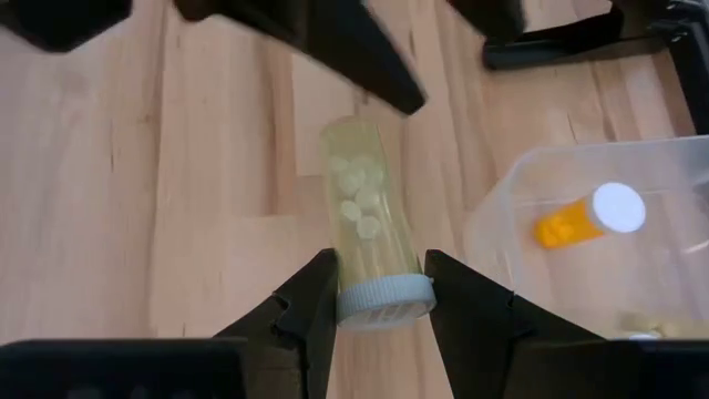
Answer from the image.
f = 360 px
(1) If the arm carries something sideways from the pale yellow medicine bottle located at (x=368, y=226) to the orange bottle located at (x=582, y=222), which direction does it move across the picture, left or right?
Solution: right
(2) Looking from the camera, where would a wedge on the pale yellow medicine bottle located at (x=368, y=226) stop it from drifting sideways into the orange bottle located at (x=582, y=222), left or right?
Solution: right
(3) Dragging both straight at the camera, does the pale yellow medicine bottle located at (x=368, y=226) reach it after the orange bottle located at (x=582, y=222)?
Solution: no
